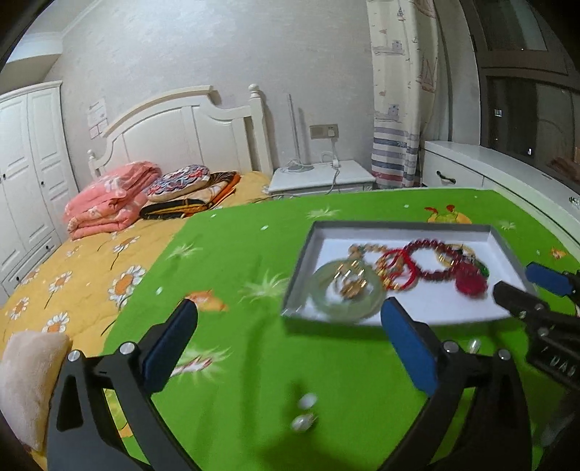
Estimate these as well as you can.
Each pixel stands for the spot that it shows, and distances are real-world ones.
Query: Please give distance of the spot at (x=238, y=83) from the spot at (x=327, y=350).
Result: Just about 1449 mm.
Query: Please give distance of the spot at (x=190, y=324) from the spot at (x=248, y=98).
Result: Just about 1414 mm.
Query: Please give distance of the spot at (x=269, y=83) from the spot at (x=284, y=230).
Result: Just about 1186 mm.
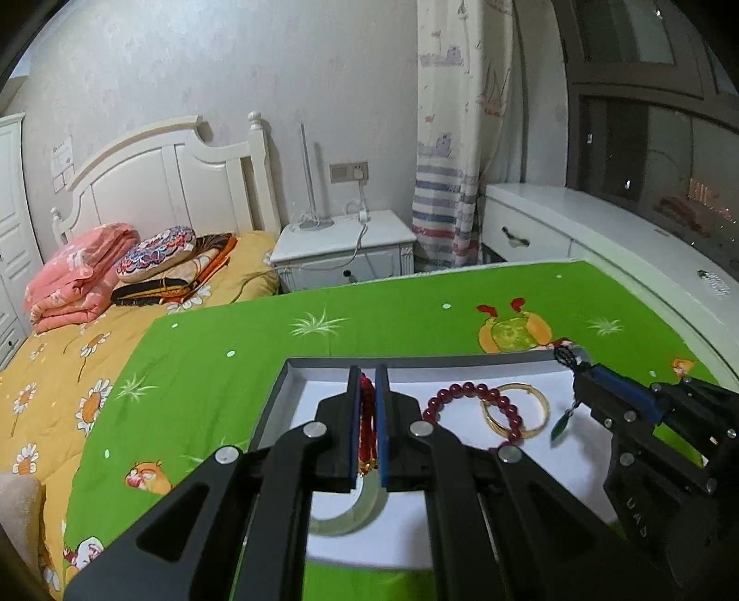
Query: Please give distance of the spot at (x=489, y=250) from the spot at (x=530, y=302).
Result: Just about 575 mm.
Query: Please give distance of the spot at (x=378, y=147) from the spot at (x=438, y=461).
Result: Just about 1336 mm.
Query: Please give distance of the spot at (x=194, y=165) from the spot at (x=481, y=77).
Result: Just about 1208 mm.
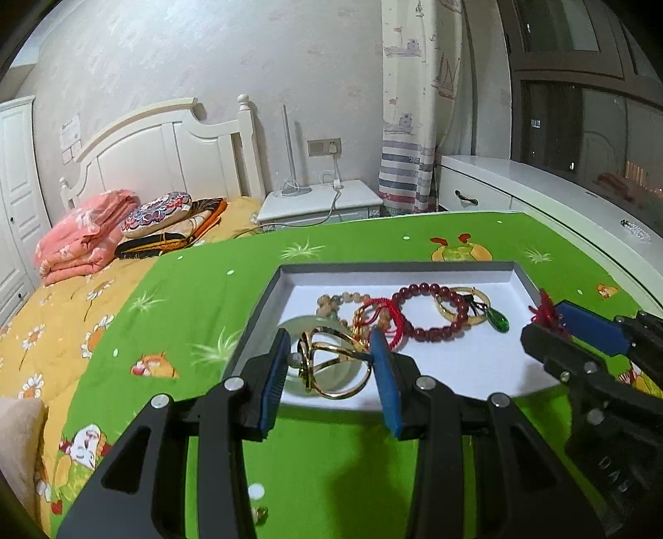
Query: Please give distance of the spot at (x=518, y=116) from the spot at (x=315, y=143).
Result: Just about 1026 mm.
Query: Please give distance of the spot at (x=254, y=122) from the spot at (x=514, y=382).
Result: Just about 1417 mm.
Query: Please give distance of the spot at (x=287, y=73) from the spot at (x=132, y=133).
Result: Just about 940 mm.
